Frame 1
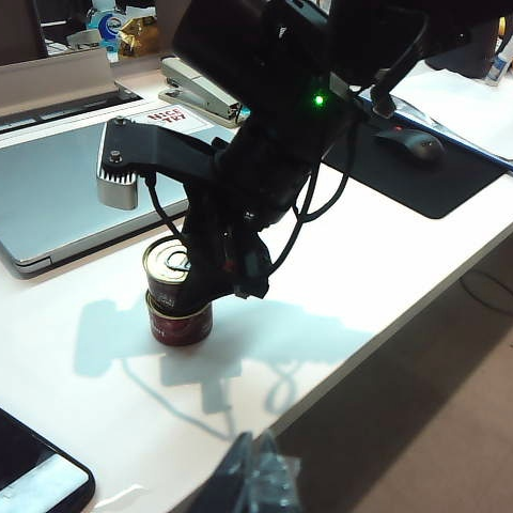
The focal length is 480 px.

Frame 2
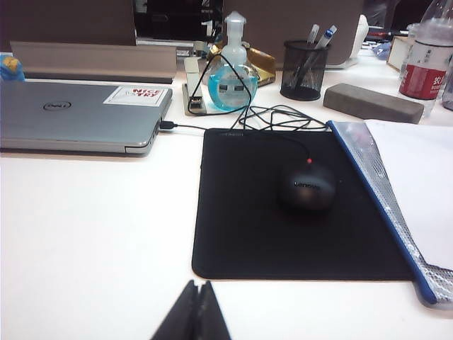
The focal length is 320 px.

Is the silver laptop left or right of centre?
Left.

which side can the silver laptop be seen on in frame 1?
Left.

